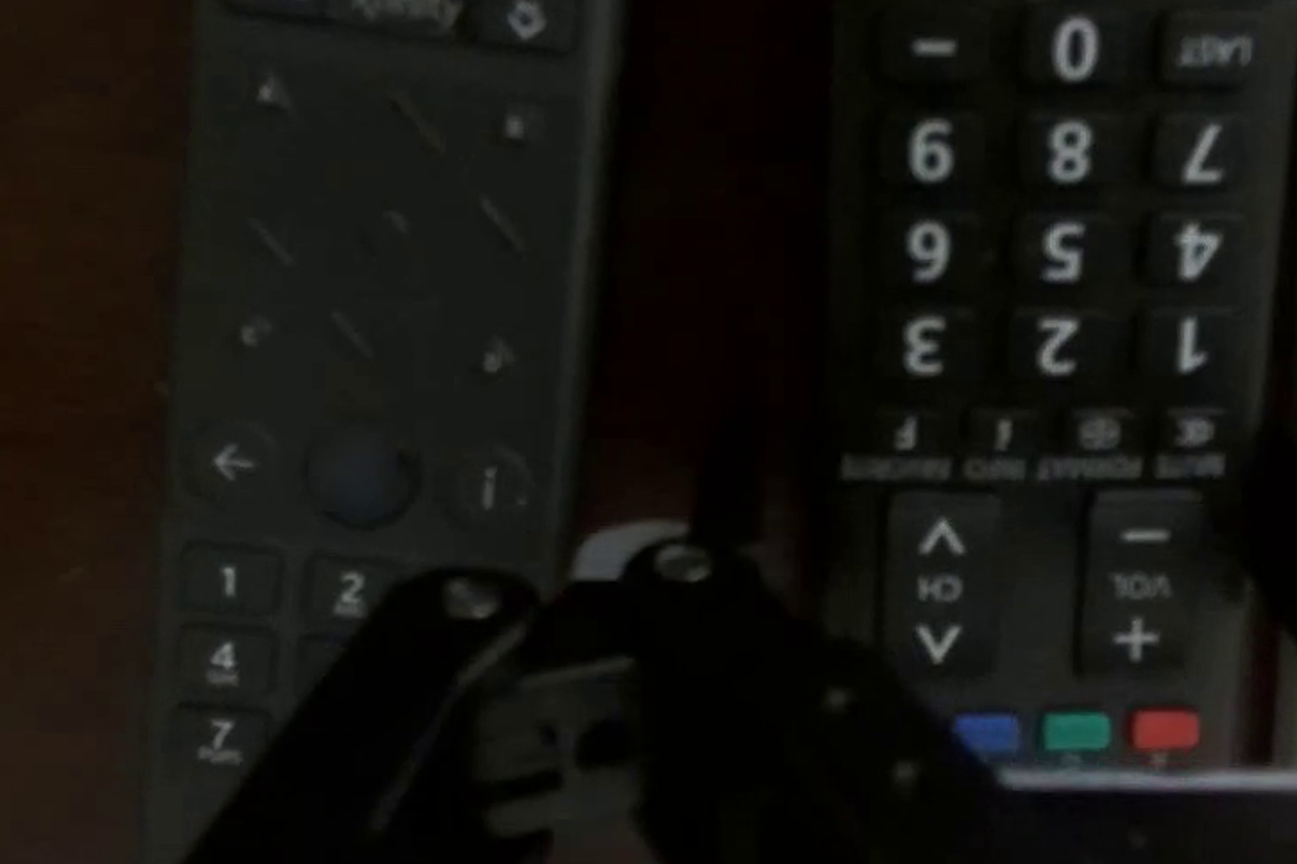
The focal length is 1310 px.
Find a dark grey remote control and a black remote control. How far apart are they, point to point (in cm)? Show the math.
Dark grey remote control: pixel (381, 140), depth ≈ 13.8 cm
Black remote control: pixel (1077, 106), depth ≈ 13.6 cm
Gap across the image ≈ 7.3 cm
Depth gap = 13.8 − 13.6 = 0.2 cm
Straight-line distance = √(gap across the image² + depth gap²) = √(7.3² + 0.2²) = 7.3 cm
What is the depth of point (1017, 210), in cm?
13.8
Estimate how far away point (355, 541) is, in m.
0.145
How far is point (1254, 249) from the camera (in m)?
0.142
